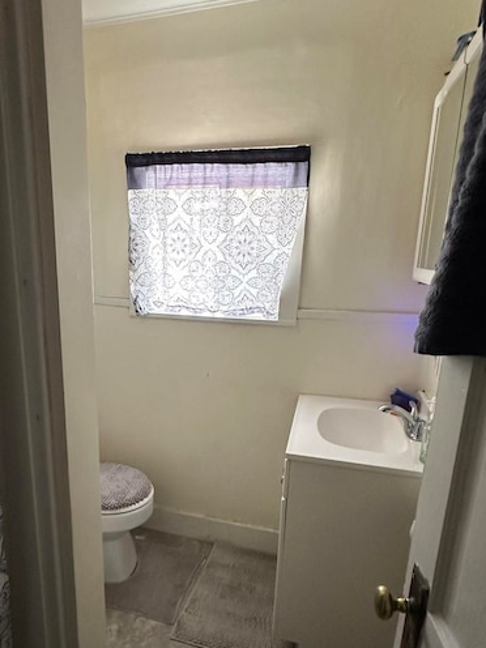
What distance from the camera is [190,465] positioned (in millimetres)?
2144

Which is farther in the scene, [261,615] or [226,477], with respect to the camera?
[226,477]

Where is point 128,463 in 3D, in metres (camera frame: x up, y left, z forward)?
(-0.77, 0.63, 2.21)

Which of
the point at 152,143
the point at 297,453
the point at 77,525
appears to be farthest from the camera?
the point at 152,143

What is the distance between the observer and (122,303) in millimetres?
2084

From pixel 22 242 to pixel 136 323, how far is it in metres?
1.28

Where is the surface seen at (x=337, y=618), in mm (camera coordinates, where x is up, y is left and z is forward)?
(-1000, -310, 1412)

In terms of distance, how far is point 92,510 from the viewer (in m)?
1.02

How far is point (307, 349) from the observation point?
1974 millimetres

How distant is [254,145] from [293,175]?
213 mm

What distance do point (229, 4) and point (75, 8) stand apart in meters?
1.17

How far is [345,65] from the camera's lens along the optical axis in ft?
6.00

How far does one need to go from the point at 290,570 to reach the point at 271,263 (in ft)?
3.95

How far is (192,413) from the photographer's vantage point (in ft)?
6.91

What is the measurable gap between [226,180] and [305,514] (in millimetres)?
1351

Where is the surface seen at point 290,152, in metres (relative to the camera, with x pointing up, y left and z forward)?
(0.67, -0.17, 1.87)

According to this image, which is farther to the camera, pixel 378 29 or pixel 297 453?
pixel 378 29

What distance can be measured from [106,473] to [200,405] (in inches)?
21.9

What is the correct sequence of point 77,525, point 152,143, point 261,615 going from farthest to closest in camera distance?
1. point 152,143
2. point 261,615
3. point 77,525

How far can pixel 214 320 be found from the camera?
201 cm

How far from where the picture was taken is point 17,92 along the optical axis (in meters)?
0.80

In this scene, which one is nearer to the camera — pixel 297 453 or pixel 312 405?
pixel 297 453

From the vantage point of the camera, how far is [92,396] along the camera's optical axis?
1.00 m
